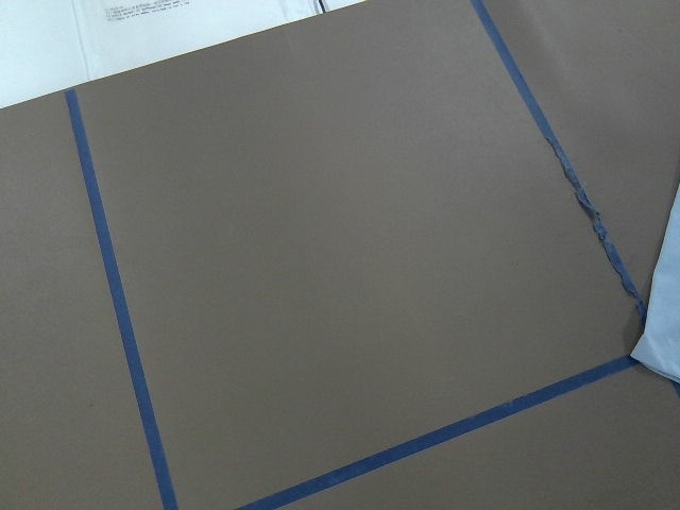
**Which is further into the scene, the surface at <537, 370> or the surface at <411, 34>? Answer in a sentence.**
The surface at <411, 34> is farther.

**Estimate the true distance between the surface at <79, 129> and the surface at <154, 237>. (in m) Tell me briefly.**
Estimated: 0.130 meters.

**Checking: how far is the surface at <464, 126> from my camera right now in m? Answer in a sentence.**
I'd say 0.453 meters.

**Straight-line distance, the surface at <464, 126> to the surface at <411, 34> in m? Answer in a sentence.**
It comes to 0.110 meters.

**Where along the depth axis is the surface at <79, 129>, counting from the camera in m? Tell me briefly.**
0.449 meters from the camera.

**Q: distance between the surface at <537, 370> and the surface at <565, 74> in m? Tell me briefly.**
Around 0.280 meters, point to point.

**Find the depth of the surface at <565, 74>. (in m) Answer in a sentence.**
That's 0.469 meters.

